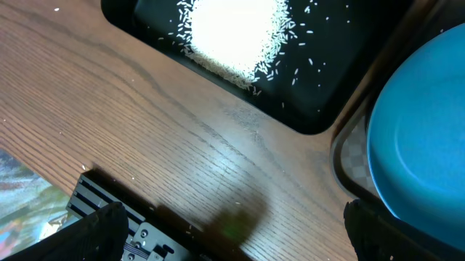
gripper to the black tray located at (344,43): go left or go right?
right

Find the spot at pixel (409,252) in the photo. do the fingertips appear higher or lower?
higher

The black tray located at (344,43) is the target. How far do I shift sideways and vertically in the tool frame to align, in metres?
0.114 m to the right, then 0.047 m up

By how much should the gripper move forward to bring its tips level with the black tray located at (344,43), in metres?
0.187 m

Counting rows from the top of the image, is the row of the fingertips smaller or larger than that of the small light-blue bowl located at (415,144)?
larger

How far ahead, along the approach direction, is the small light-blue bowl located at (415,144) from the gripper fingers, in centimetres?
13.9 cm

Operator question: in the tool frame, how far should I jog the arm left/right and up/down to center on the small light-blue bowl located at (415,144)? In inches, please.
7.3 in to the right, then 1.8 in down

